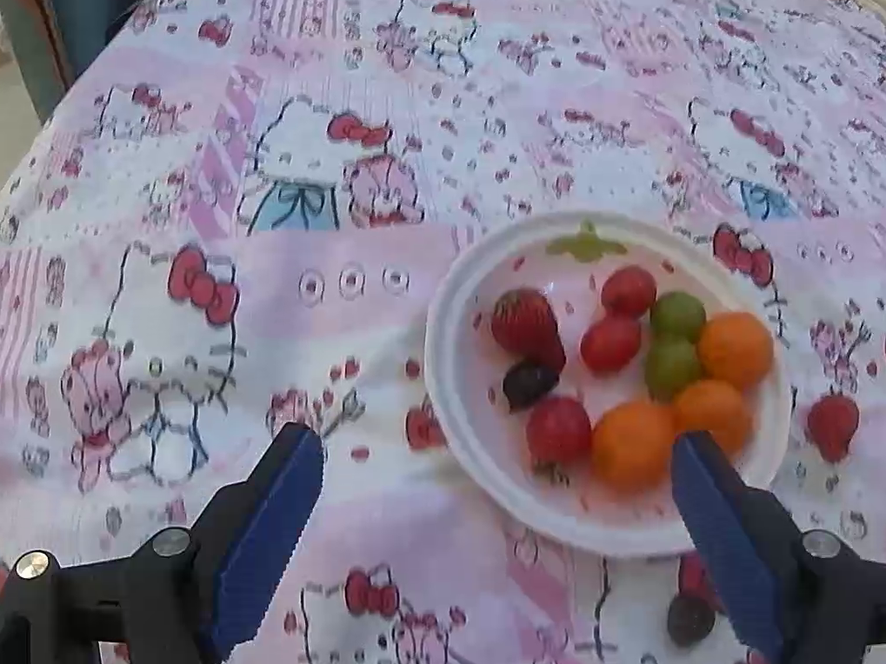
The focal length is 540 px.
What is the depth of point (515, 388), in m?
0.25
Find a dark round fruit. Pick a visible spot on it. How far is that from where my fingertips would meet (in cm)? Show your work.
Where the fingertips would meet: pixel (493, 432), depth ≈ 13.1 cm
Dark round fruit: pixel (527, 380), depth ≈ 25.1 cm
Forward = object depth − fingertip depth = 25.1 − 13.1 = 12.0 cm
Right of the fingertips ≈ 1.6 cm
Down from the fingertips ≈ 0.6 cm
Total distance = √(forward² + right² + down²) = √(12.0² + 1.6² + 0.6²) = 12.1 cm
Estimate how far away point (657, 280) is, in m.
0.31
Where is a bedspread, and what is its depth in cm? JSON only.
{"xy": [218, 250], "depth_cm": 25.4}
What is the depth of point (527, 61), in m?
0.43
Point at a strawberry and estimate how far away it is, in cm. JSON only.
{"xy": [831, 423], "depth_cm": 24.6}
